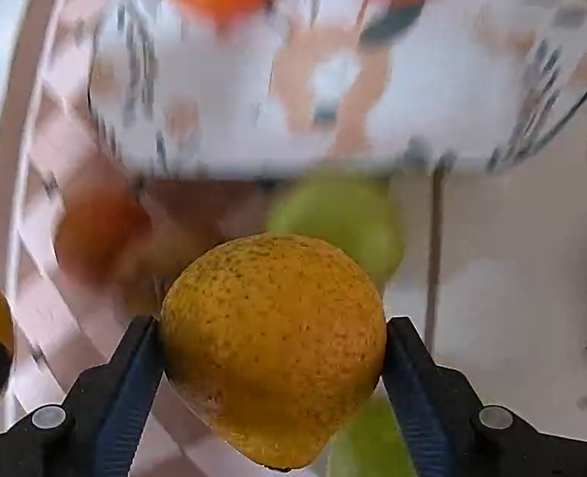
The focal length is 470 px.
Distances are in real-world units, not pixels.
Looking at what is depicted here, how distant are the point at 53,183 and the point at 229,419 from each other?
256 mm

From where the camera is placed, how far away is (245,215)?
0.238 meters

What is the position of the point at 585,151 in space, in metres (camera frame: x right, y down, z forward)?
(0.133, -0.037, 0.180)

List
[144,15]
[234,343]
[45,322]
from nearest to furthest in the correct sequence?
1. [234,343]
2. [144,15]
3. [45,322]

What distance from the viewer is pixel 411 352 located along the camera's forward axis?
102 millimetres

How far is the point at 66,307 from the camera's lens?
0.279 metres

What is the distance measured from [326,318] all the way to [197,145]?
15.9 centimetres

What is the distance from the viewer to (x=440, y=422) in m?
0.080

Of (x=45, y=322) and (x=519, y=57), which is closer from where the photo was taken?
(x=519, y=57)

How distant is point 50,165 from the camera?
0.297 metres

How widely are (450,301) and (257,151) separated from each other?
0.112 metres

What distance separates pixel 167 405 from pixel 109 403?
0.178 m

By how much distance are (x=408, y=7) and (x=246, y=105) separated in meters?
0.098

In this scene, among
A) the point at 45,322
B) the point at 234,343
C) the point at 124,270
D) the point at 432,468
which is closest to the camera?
the point at 432,468

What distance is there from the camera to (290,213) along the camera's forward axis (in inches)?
6.98

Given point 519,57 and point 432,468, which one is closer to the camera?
point 432,468

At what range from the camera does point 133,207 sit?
0.765ft

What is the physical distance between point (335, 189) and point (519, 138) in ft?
0.260

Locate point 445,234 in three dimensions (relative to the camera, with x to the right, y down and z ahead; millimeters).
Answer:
(68, -1, 202)

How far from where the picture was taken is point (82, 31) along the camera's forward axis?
30.0cm

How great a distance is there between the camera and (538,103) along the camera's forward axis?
6.85 inches

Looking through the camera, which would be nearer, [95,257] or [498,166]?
[498,166]

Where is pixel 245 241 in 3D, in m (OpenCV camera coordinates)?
(-0.012, 0.001, 0.115)
